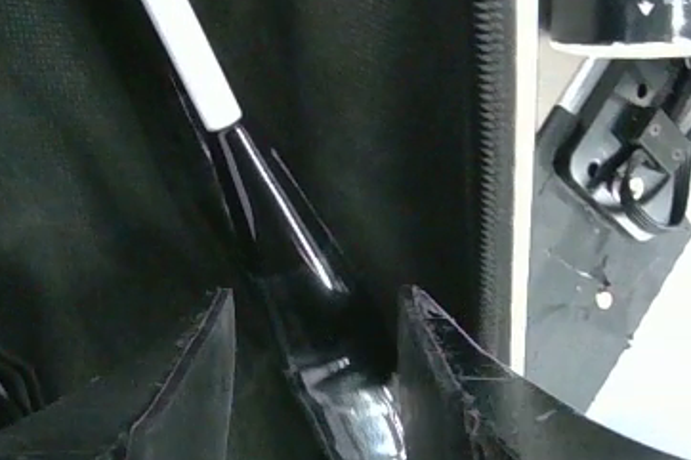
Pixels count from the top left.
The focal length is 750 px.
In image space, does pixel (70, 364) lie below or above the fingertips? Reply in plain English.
Pixel (70, 364) appears below the fingertips in the image.
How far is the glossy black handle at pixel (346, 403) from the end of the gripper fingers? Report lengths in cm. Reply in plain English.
The gap between the jaw tips and the glossy black handle at pixel (346, 403) is about 2.1 cm.
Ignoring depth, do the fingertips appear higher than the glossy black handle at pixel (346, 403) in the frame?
Yes.
